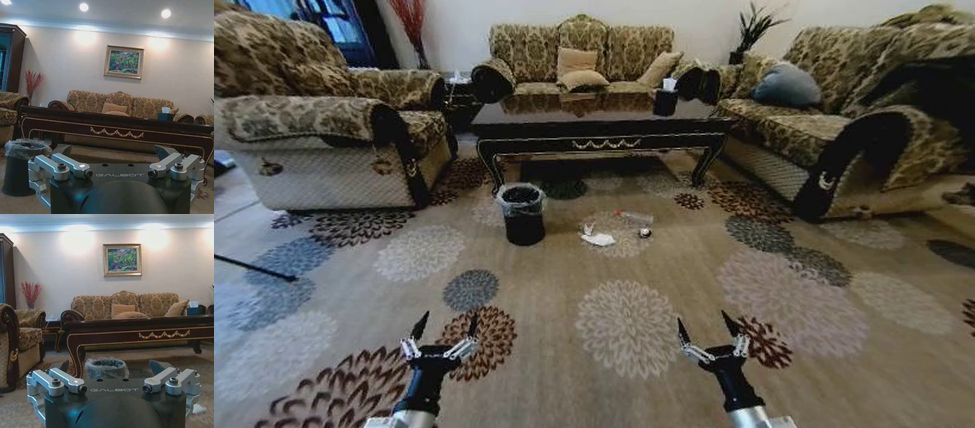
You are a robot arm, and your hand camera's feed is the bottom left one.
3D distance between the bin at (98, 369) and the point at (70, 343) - 0.60m
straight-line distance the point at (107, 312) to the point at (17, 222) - 2.61m
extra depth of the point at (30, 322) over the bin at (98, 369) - 1.06m
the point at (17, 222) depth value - 3.54m
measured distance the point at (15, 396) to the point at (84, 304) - 2.29m
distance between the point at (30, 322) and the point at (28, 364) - 0.52m
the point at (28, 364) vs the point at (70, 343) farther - The point at (28, 364)
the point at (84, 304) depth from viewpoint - 3.36m
